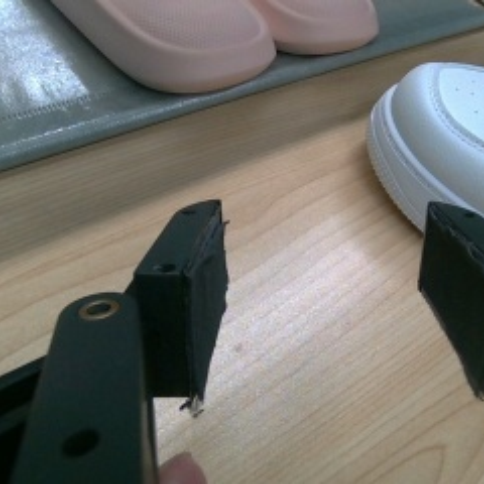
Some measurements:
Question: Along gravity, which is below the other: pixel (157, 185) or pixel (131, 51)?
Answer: pixel (157, 185)

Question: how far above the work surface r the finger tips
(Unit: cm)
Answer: 7.5 cm

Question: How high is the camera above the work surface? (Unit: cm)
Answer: 16.4 cm

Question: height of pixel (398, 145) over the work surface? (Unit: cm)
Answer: 2.9 cm

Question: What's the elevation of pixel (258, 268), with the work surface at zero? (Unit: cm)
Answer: 0.0 cm

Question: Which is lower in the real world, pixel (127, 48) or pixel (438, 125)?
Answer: pixel (127, 48)

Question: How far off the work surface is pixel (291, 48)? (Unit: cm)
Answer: 1.6 cm

